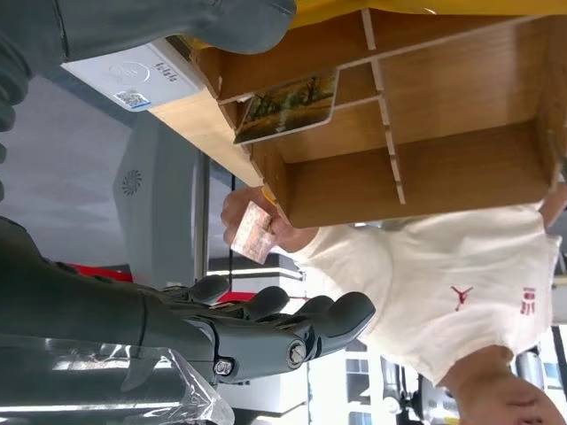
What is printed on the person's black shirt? The shirt is white, with small red designs.
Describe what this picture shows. An upside-down view shows dark robotic hands near a wooden box with compartments, while a person across from them holds a small card.
Tell me if the spot at pixel (x=275, y=95) is farther away than the spot at pixel (x=375, y=116). No.
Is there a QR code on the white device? Yes, on a label.
